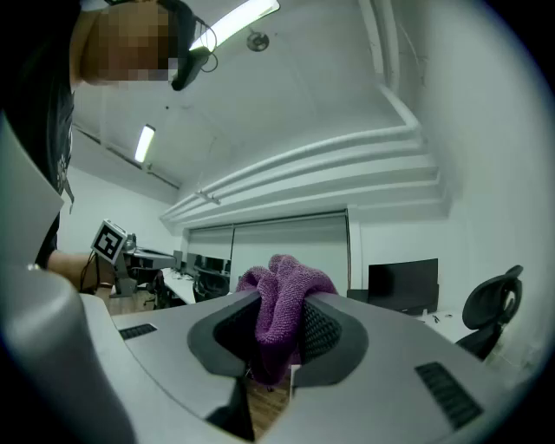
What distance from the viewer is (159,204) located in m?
2.88

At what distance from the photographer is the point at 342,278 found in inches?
47.56

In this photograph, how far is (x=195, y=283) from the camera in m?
0.74

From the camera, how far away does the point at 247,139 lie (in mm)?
2141

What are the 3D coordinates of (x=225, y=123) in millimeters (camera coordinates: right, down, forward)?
(-920, -1688, 1845)

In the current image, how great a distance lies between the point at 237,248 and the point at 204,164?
7.093 feet

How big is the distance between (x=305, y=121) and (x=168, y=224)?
13.263 ft

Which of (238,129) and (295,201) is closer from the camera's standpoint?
(295,201)

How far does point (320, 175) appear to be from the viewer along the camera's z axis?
1278mm

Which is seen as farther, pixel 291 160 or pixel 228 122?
pixel 228 122

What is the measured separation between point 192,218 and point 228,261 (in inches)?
55.74

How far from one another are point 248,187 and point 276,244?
794 mm

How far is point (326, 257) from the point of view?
1347 mm

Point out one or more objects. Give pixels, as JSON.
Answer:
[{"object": "purple cloth", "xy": [285, 276]}]

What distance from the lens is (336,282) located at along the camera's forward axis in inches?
48.50

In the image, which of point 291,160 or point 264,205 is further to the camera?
point 264,205

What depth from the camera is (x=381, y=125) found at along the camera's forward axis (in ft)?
3.56

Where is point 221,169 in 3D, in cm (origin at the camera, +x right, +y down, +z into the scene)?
(-115.8, -104.6, 238.9)
